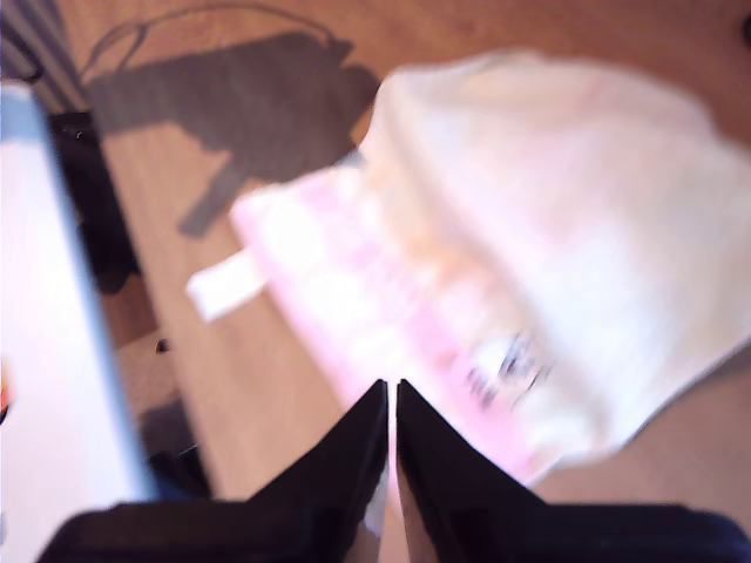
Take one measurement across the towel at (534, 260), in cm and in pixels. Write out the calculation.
True size ≈ 22.7 cm
Endpoints: (359, 160), (717, 364)
Size in the image = √((717 - 359)² + (364 - 160)²) = 412 px
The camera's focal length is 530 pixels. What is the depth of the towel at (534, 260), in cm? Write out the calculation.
Distance from the camera = focal length × true size / size in the image = 530 × 22.7 / 412 = 29.2 cm
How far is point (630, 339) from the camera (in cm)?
25.8
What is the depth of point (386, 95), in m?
0.315
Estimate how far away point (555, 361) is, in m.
0.259
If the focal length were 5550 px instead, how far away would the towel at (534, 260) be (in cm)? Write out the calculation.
Distance from the camera = focal length × true size / size in the image = 5550 × 22.7 / 412 = 305.8 cm
